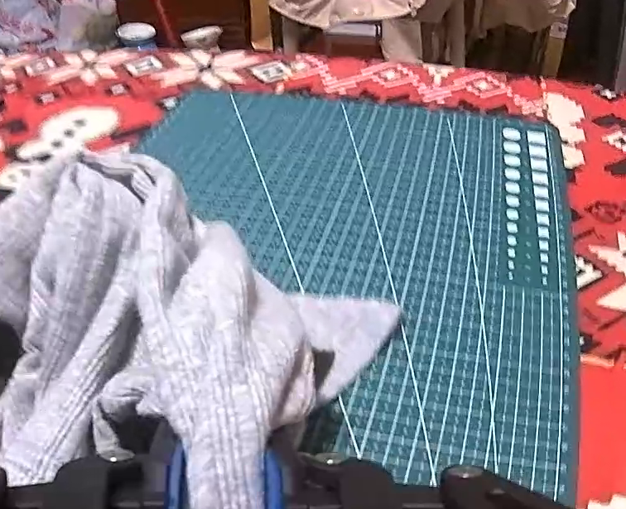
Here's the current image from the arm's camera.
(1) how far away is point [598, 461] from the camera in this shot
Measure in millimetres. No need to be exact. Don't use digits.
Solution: Two hundred seventeen millimetres.
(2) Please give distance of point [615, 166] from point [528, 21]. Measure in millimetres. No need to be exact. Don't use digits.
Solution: Eight hundred ninety-four millimetres.
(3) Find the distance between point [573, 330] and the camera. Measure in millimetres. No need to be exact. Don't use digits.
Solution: Two hundred seventy-two millimetres.
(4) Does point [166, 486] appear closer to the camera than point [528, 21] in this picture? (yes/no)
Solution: Yes.
